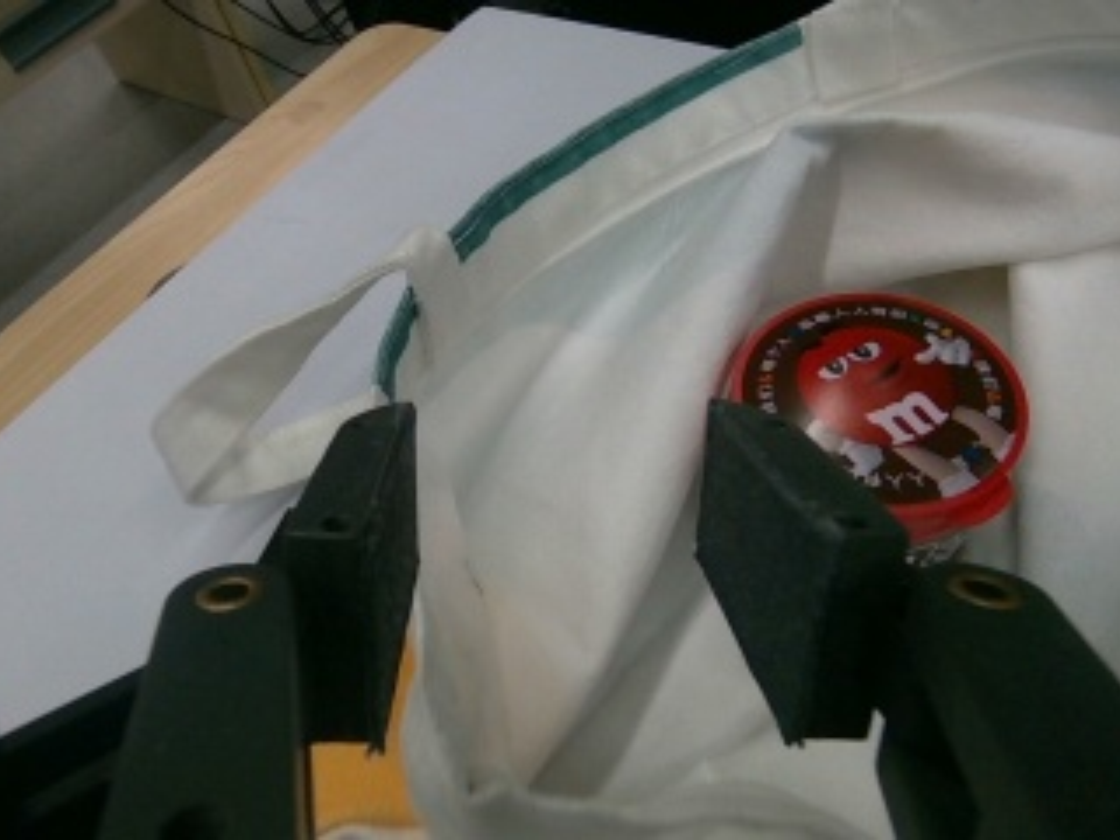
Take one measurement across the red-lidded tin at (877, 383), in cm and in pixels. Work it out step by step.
Actual size ≈ 6.5 cm
Opposite edges: (790, 309), (1009, 495)
Size in pixels = √((1009 - 790)² + (495 - 309)²) = 287 px
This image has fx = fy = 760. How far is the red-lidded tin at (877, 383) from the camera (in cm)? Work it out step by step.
Distance from the camera = focal length × actual size / size in pixels = 760 × 6.5 / 287 = 17.2 cm
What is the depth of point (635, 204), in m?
0.245
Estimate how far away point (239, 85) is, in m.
1.521
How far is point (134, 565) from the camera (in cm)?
28.2
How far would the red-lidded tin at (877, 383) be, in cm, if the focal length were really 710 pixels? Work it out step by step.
Distance from the camera = focal length × actual size / size in pixels = 710 × 6.5 / 287 = 16.1 cm
